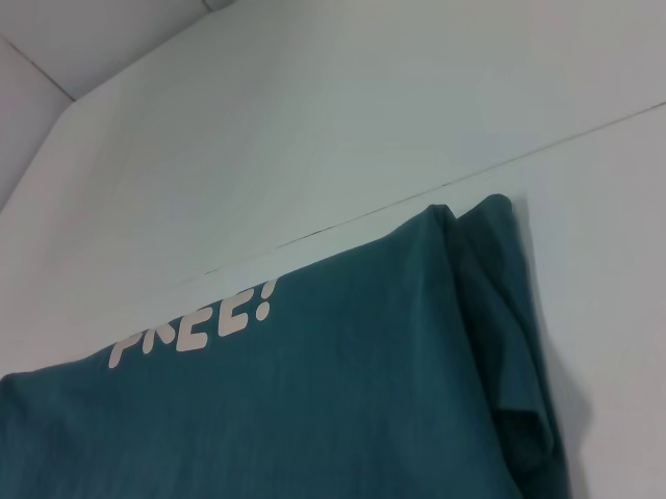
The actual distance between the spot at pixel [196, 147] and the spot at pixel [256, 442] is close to 435 mm.
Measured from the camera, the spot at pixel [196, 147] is 723 mm away.
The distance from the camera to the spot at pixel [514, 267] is 340 mm.
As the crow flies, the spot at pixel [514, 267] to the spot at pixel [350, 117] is 265 mm.
